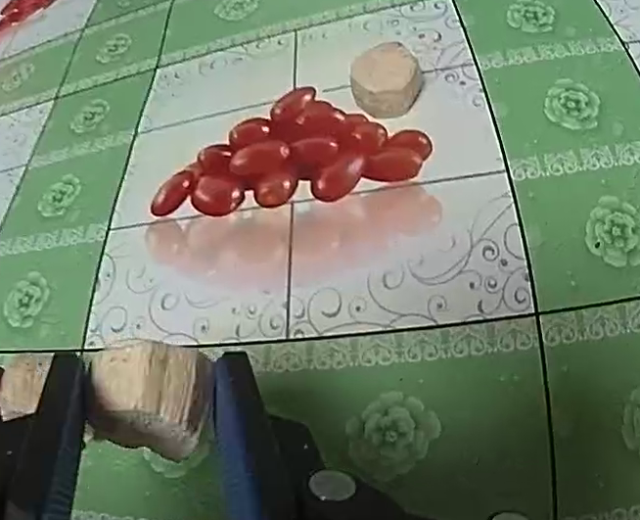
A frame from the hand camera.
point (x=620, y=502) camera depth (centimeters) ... 11.6
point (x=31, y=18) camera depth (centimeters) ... 34.2
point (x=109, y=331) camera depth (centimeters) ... 18.0
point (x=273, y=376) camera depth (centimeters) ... 15.8
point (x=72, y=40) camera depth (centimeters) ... 30.0
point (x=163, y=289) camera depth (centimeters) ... 18.3
